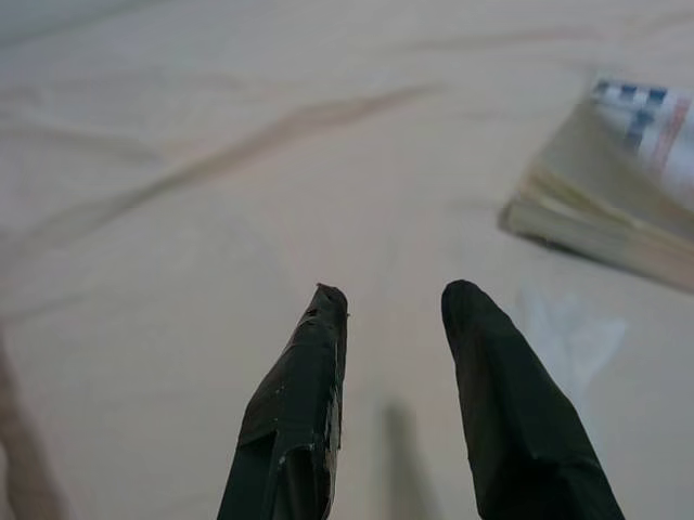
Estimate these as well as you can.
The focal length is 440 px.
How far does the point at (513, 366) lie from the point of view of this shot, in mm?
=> About 72 mm
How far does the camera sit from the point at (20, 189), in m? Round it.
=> About 0.36 m
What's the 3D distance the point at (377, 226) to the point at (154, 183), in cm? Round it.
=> About 18 cm
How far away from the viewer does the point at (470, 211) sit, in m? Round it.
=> About 0.25 m
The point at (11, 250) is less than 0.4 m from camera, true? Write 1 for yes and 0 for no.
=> 1
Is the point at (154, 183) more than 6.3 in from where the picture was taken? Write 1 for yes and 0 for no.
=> 1
